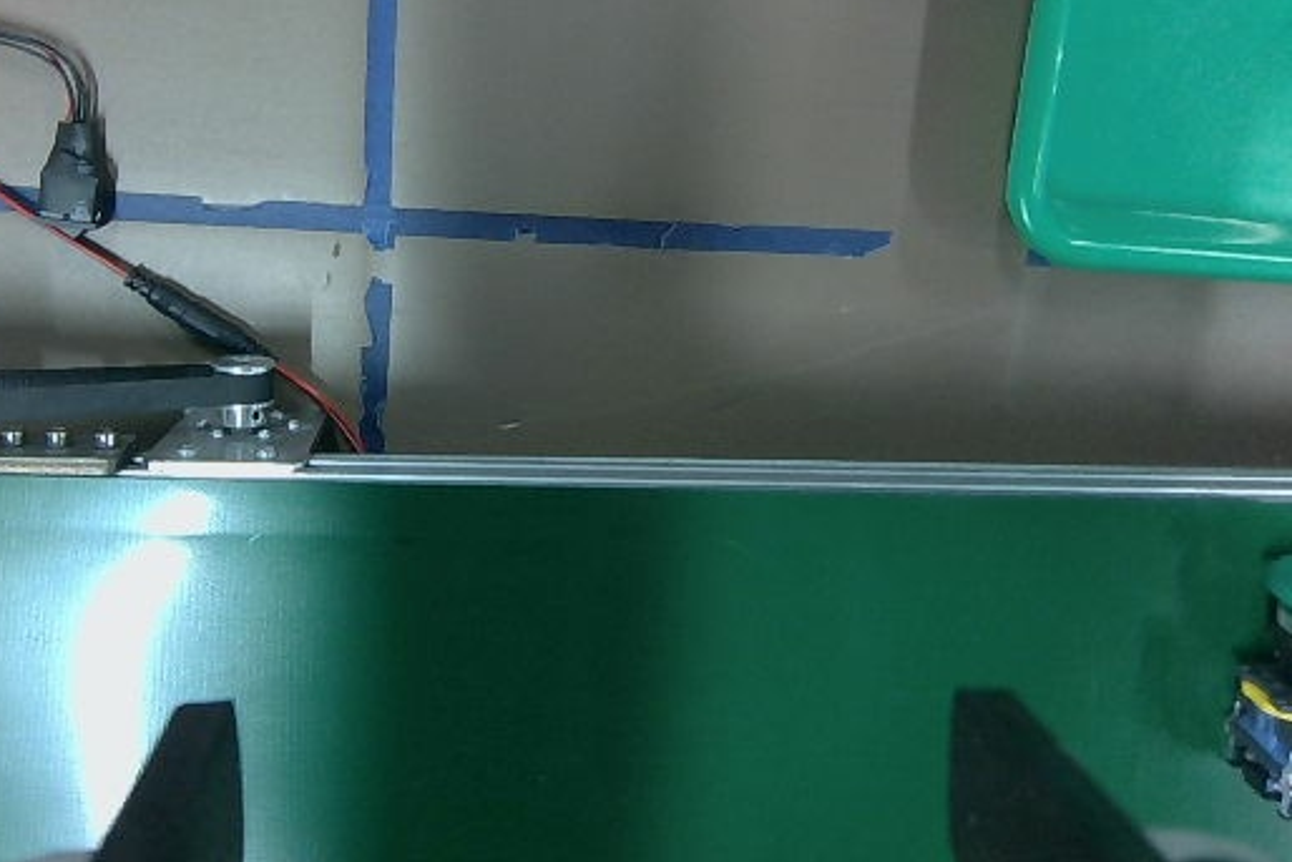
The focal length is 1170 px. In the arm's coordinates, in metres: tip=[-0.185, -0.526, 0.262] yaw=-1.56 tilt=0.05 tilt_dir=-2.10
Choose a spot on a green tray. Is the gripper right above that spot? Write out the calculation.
Green tray: at (1155, 104)
Spot straight below the gripper: (504, 360)
Error right in the image ≈ 0.235 m
Error up in the image ≈ 0.088 m
Image right, in the arm's axes = (cos(yaw), sin(yaw)) = (cos(-1.56), sin(-1.56)) = (0.011, -1.000)
Image up, in the arm's axes = (-sin(yaw), cos(yaw)) = (1.000, 0.011)
Move = error right * image right + error up * image up = 0.235 * (0.011, -1.000) + 0.088 * (1.000, 0.011) = (0.091, -0.234) m
Goal = tip + move = (-0.185, -0.526) + (0.091, -0.234) = (-0.094, -0.760) m
Distance to move = sqrt(0.091^2 + (-0.234)^2) = 0.251 m
Lined up (within 0.02 m)? 0.251 >= 0.02, so no
